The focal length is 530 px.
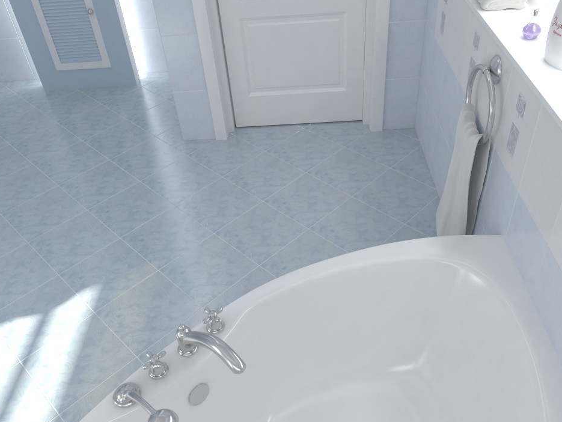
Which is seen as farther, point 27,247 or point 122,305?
point 27,247

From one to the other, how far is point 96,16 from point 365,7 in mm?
1882

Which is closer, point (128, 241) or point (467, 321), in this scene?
point (467, 321)

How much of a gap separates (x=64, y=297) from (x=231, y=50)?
163cm

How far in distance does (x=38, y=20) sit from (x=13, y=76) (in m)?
0.68

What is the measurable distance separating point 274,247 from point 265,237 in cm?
9

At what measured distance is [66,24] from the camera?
12.1 feet

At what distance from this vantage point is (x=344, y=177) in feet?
9.60

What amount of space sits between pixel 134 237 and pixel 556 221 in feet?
6.32

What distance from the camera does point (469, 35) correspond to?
2111 millimetres

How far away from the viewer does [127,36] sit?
3798mm

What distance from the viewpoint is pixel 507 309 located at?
1634mm

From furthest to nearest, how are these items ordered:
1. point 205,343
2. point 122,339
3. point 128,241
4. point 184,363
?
point 128,241
point 122,339
point 184,363
point 205,343

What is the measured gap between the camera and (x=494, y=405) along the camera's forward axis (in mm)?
1577

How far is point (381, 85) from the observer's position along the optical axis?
3.06 meters

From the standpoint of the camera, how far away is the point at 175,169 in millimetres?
3099

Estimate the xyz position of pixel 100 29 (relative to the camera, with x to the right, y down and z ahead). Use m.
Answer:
(-1.25, -1.25, 3.70)

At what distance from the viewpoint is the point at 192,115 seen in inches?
127

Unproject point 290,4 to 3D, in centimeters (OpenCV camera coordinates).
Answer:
(5, -112, 290)

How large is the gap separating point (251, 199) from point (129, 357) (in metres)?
1.05

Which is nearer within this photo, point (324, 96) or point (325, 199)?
point (325, 199)

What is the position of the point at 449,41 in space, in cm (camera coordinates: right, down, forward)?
(76, -77, 240)

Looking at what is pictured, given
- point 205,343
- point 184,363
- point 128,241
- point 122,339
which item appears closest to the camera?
point 205,343
